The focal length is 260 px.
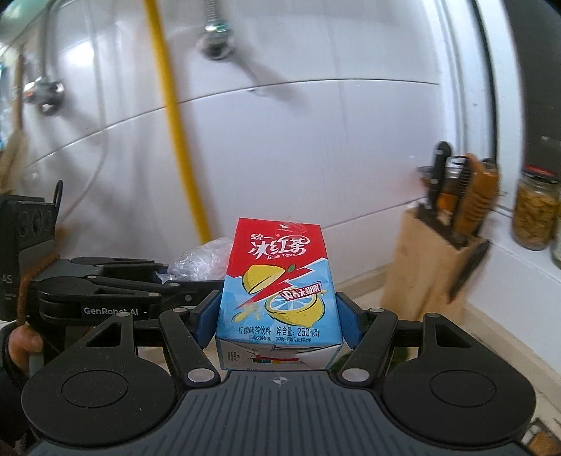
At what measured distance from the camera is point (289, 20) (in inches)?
11.71

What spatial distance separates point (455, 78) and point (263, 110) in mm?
419

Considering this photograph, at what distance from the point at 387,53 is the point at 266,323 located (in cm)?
49.1

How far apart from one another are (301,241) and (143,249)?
31.1cm

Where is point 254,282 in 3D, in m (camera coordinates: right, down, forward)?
(-0.013, 0.020, 0.125)

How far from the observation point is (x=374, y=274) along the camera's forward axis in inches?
20.07

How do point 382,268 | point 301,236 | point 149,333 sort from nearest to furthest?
point 149,333, point 301,236, point 382,268

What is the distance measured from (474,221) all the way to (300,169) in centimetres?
26.2

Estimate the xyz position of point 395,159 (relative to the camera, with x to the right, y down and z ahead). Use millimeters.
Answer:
(211, -152, 443)

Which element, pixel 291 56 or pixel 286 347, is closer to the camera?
pixel 286 347

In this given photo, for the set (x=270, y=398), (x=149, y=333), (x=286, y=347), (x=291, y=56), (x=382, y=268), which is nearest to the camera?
(x=270, y=398)

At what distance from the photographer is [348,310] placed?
11.5cm

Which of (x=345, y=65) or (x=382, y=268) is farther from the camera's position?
(x=382, y=268)

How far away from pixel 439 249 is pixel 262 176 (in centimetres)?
26.7

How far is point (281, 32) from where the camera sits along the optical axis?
0.303 meters

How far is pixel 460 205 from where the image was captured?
23.1cm

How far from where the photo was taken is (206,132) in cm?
33.3

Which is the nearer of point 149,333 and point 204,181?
point 149,333

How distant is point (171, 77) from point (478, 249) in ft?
1.490

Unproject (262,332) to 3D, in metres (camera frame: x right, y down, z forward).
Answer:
(-0.009, 0.039, 0.107)

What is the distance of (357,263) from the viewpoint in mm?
500

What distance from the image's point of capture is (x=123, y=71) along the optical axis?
25.6cm

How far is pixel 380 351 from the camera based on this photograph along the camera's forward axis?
67 millimetres
